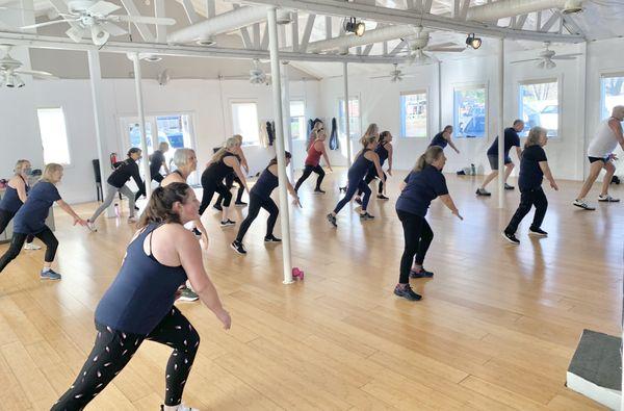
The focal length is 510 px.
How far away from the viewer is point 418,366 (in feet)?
10.6

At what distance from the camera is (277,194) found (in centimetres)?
1095

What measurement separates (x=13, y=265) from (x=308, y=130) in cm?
1104

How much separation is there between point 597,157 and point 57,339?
24.7ft

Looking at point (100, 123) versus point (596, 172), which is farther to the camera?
point (100, 123)

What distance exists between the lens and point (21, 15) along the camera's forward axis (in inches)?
316

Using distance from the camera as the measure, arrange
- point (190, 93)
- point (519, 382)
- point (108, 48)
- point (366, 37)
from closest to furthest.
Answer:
point (519, 382), point (108, 48), point (366, 37), point (190, 93)

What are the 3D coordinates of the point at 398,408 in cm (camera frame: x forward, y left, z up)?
(277, -47, -111)

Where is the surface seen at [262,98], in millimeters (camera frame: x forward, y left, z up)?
(14758, 1435, 3111)

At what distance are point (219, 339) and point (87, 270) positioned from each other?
2859 mm

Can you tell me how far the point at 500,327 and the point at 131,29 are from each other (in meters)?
9.84

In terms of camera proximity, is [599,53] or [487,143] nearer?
[599,53]

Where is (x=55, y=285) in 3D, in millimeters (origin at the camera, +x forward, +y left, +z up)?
(5391, 2720, -850)

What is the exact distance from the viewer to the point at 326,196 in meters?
10.4

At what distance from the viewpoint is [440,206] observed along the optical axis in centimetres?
865

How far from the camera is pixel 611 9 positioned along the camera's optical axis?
8.79 metres

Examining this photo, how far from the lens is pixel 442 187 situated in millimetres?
4246

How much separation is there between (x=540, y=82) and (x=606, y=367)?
9.62 metres

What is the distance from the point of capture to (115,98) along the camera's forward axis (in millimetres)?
12008

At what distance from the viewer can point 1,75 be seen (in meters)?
6.69

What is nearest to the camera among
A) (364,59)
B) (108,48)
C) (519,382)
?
(519,382)

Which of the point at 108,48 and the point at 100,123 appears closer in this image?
the point at 108,48

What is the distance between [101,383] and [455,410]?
5.87 feet
